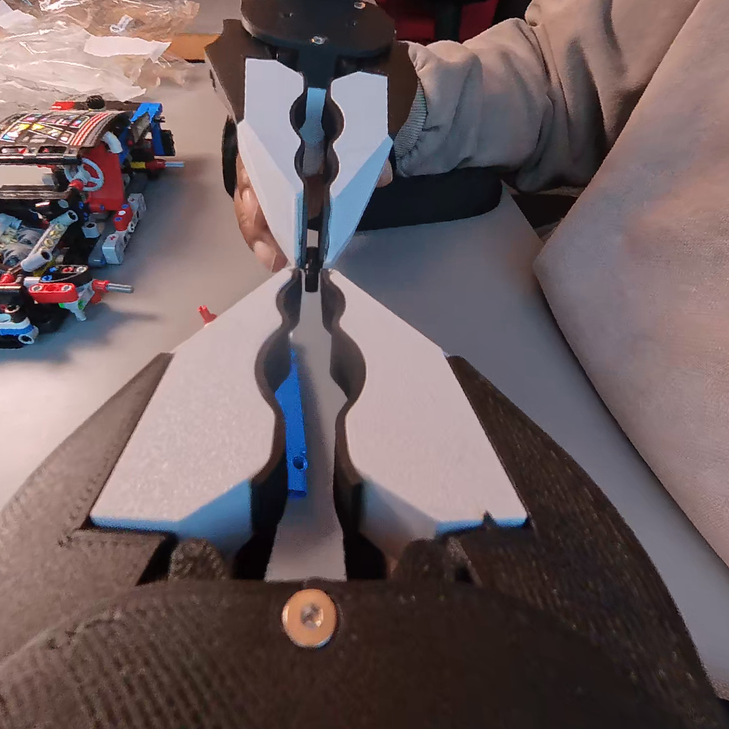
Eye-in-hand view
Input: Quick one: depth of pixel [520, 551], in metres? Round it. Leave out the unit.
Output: 0.07
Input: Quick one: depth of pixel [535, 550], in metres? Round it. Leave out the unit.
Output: 0.07
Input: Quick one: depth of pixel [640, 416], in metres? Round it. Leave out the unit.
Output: 0.22
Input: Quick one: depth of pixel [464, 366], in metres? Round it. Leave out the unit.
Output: 0.10
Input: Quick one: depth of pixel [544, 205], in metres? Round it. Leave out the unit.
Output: 0.38
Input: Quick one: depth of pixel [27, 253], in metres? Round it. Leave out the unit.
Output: 0.23
